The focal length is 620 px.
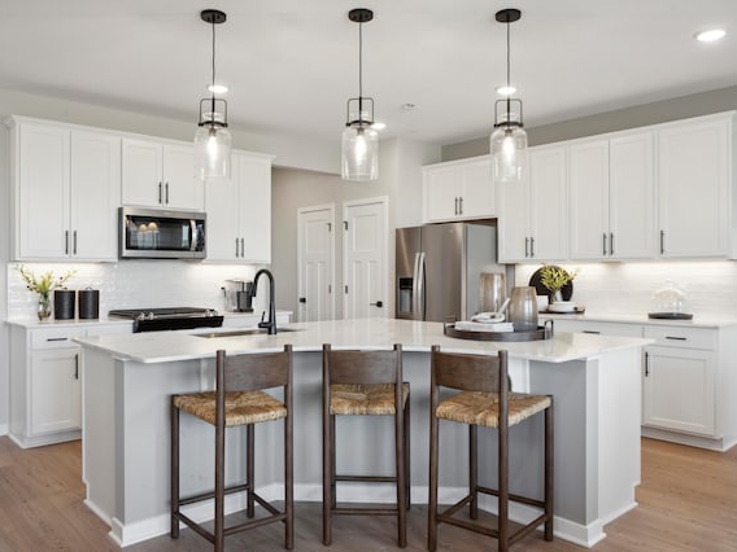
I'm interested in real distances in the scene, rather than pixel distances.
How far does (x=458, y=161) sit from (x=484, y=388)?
163 inches

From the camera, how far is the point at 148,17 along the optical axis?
3.43 m

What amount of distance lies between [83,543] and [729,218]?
4600mm

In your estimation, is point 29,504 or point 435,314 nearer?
point 29,504

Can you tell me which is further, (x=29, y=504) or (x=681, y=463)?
(x=681, y=463)

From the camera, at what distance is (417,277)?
6051 mm

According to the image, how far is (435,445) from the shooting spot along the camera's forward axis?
2690mm

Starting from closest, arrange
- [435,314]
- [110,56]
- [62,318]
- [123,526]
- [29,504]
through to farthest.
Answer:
[123,526] → [29,504] → [110,56] → [62,318] → [435,314]

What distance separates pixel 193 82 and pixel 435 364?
3.04 m

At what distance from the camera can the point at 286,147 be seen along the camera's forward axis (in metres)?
6.41

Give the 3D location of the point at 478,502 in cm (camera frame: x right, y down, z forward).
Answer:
(57, 119, 325)

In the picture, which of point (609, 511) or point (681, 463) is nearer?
point (609, 511)

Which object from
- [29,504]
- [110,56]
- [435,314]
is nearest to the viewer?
[29,504]

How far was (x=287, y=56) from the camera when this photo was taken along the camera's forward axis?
406cm

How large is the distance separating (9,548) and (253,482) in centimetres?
112

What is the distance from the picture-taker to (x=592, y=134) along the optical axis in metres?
5.57

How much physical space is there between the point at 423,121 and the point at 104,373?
150 inches

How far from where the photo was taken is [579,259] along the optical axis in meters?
5.43

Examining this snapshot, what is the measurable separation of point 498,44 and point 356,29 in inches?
36.4

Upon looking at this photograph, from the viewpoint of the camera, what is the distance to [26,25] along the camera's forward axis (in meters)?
3.53

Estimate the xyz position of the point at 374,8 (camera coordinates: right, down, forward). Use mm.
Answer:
(31, -1459, 3370)

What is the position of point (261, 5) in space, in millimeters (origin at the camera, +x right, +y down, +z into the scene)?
(-575, -1452, 3312)

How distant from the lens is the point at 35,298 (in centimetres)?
491
